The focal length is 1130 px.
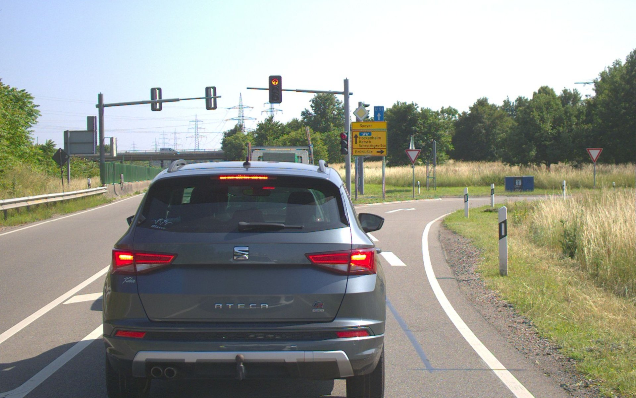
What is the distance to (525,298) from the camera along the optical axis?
14.4 m

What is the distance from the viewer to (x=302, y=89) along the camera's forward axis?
57602mm

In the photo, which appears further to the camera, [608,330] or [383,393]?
[608,330]

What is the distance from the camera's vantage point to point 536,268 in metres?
18.3

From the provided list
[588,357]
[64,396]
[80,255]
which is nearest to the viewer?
[64,396]

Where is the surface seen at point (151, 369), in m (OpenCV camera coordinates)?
(-0.96, 1.01, 6.61)

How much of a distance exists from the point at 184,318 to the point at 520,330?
5902mm

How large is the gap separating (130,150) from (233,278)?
206 ft

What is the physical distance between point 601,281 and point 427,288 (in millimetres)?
3277

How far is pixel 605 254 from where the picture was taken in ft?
59.5

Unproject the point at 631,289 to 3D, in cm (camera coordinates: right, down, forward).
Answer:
(438, 130, 1573)

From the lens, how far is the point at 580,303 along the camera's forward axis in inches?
536

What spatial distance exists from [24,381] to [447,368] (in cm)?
325

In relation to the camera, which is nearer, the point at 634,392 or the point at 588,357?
the point at 634,392

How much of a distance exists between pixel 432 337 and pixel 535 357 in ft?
4.11

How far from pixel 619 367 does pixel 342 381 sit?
3.28 metres

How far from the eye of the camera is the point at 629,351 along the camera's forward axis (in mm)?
9852

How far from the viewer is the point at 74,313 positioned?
40.5 ft

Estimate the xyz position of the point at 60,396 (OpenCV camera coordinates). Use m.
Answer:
(-1.77, 1.38, 7.86)

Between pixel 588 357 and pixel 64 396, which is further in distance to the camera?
pixel 588 357

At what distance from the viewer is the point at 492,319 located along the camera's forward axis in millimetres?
12551

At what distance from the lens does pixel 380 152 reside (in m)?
55.8

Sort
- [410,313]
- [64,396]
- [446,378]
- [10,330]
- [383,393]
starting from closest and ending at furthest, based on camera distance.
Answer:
1. [383,393]
2. [64,396]
3. [446,378]
4. [10,330]
5. [410,313]
